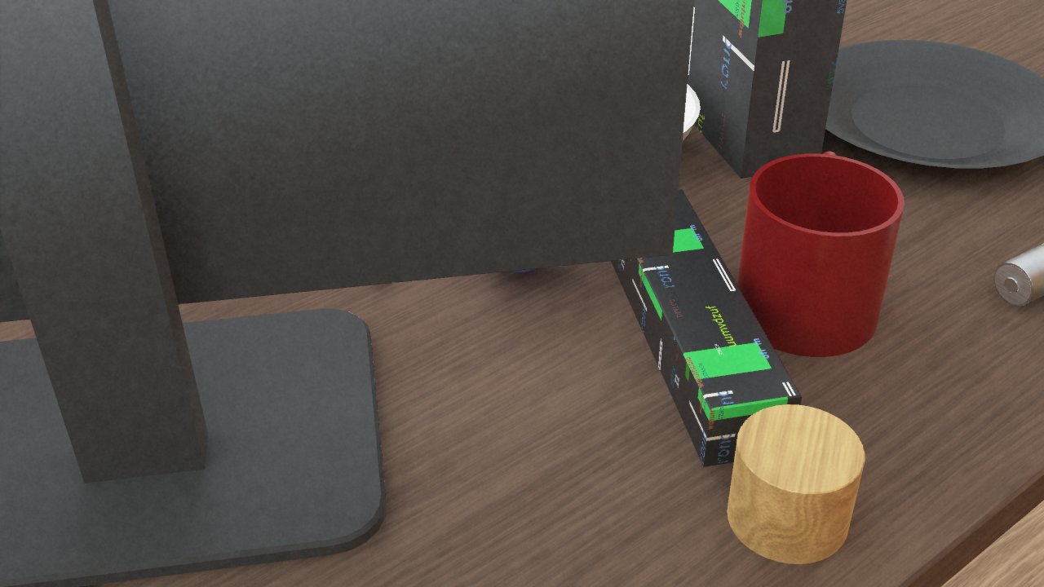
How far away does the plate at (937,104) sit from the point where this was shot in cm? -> About 84.9 centimetres.
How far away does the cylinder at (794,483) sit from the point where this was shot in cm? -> About 50.7 centimetres.
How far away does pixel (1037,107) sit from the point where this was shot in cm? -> About 82.5 centimetres.
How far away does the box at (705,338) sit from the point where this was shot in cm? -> About 59.4 centimetres.
